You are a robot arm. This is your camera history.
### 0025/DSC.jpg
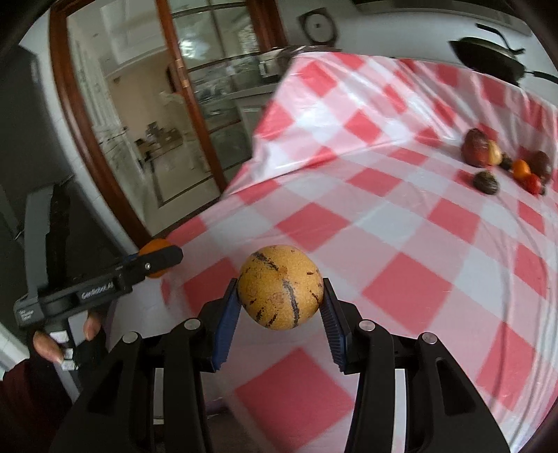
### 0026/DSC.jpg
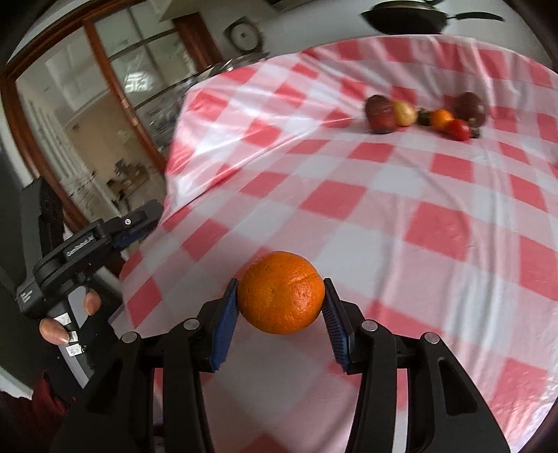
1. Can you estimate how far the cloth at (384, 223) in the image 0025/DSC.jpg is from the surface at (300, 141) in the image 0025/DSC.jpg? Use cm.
17 centimeters
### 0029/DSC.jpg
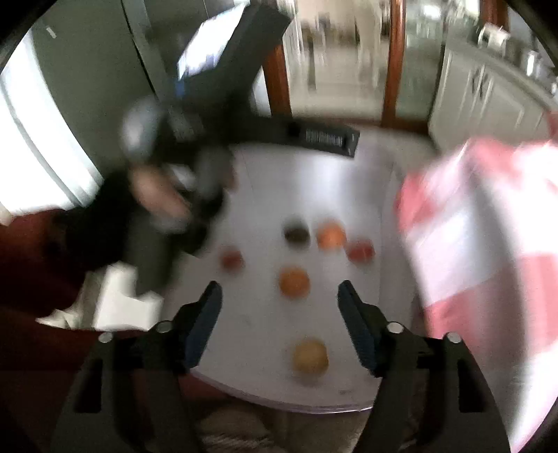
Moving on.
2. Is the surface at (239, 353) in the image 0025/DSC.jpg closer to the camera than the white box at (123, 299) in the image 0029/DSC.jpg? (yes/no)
yes
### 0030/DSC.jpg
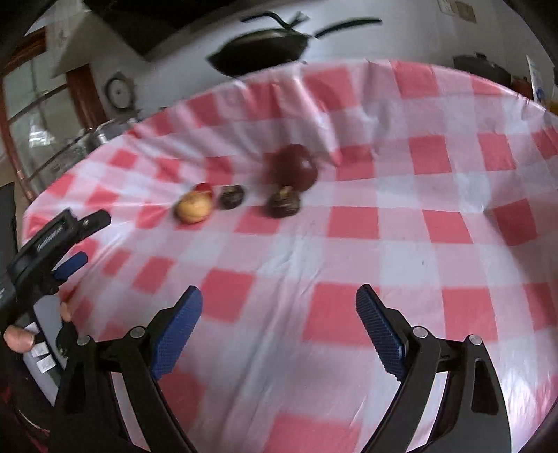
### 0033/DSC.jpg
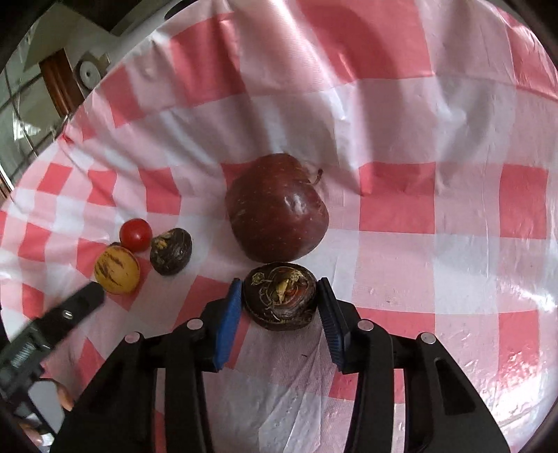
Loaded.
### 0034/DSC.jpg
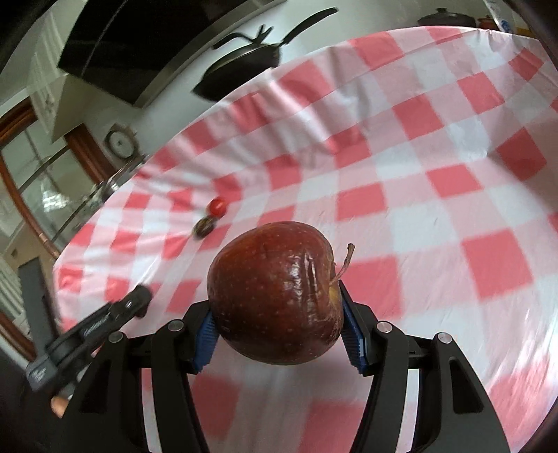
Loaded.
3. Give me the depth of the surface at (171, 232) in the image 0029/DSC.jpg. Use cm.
14 centimeters
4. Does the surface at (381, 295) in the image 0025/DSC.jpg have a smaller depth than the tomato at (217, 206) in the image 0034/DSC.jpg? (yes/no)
yes
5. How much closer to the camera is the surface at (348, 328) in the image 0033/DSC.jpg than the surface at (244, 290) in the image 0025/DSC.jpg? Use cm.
3 centimeters
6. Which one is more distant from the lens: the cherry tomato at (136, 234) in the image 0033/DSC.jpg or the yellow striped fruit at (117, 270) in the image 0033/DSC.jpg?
the cherry tomato
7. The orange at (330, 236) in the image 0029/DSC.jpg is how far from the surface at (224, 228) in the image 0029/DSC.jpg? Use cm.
19 centimeters
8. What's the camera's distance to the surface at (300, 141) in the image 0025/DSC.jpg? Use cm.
29 centimeters
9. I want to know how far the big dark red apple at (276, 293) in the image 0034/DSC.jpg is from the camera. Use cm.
7 centimeters
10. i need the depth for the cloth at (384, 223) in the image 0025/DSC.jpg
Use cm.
19 centimeters
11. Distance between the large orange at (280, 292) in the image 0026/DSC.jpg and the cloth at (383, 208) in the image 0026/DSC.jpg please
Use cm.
14 centimeters
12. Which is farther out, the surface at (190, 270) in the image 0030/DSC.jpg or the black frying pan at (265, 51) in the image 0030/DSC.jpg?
the black frying pan at (265, 51) in the image 0030/DSC.jpg
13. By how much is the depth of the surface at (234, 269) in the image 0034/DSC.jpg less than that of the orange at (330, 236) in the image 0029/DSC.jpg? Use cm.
26 centimeters
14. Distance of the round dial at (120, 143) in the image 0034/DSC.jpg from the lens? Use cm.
95 centimeters
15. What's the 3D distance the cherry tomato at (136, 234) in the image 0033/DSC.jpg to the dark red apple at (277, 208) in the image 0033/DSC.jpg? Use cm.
15 centimeters
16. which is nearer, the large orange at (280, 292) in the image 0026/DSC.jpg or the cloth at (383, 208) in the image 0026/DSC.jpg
the large orange
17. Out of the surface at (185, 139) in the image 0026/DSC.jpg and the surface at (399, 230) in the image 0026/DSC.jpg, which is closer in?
the surface at (399, 230) in the image 0026/DSC.jpg
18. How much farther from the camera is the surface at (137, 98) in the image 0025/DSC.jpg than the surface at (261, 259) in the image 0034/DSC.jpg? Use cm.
216 centimeters
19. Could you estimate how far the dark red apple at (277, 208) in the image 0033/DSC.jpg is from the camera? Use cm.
11 centimeters
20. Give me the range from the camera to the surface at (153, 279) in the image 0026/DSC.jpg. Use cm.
23 centimeters
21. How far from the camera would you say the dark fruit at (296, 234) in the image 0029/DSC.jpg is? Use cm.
35 centimeters
